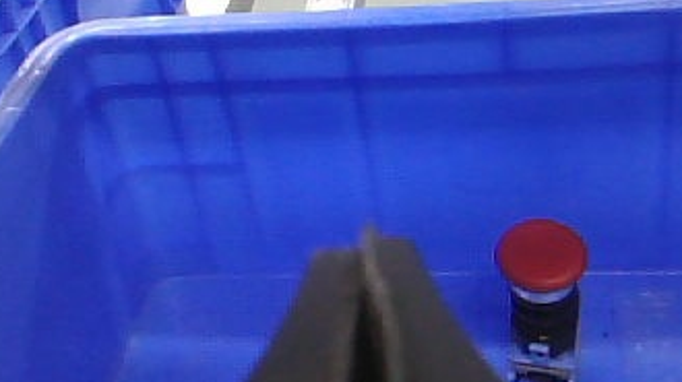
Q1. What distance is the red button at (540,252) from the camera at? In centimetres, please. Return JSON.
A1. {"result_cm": 43.7}

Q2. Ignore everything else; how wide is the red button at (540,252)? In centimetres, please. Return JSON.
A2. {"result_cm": 3.8}

